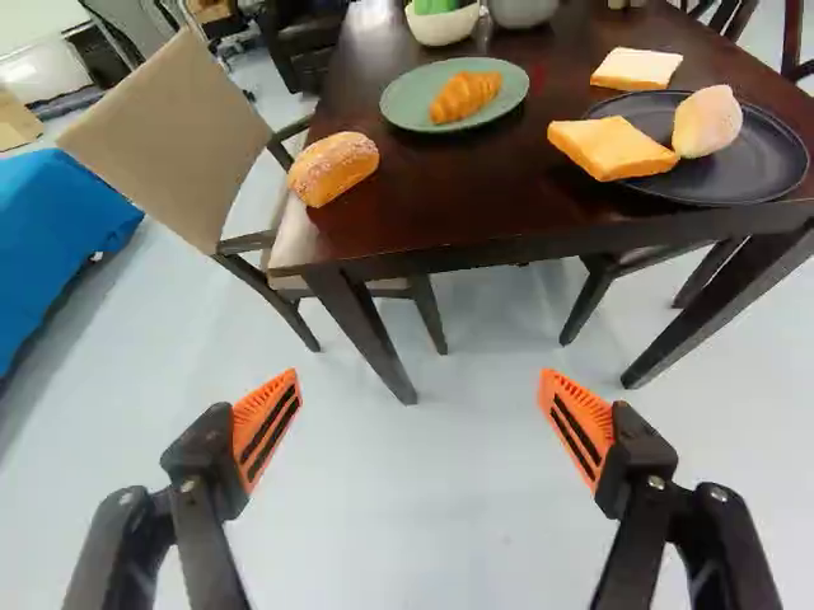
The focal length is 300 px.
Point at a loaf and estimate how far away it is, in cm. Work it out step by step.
Pixel: (333, 167)
Edges: (294, 191), (371, 139)
Apparent size = sqrt((371 - 294)^2 + (191 - 139)^2) = 93 px
Real size: about 13.0 cm
Distance = focal length * real size / apparent size = 300 * 13.0 / 93 = 41.9 cm
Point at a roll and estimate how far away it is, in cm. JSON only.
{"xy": [706, 121], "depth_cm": 32.3}
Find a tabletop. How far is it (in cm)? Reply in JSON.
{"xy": [444, 192], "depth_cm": 40.7}
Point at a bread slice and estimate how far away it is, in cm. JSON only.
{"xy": [611, 148], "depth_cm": 35.0}
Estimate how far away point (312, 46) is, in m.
2.068
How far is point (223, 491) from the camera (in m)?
0.114
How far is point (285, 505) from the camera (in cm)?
90.7
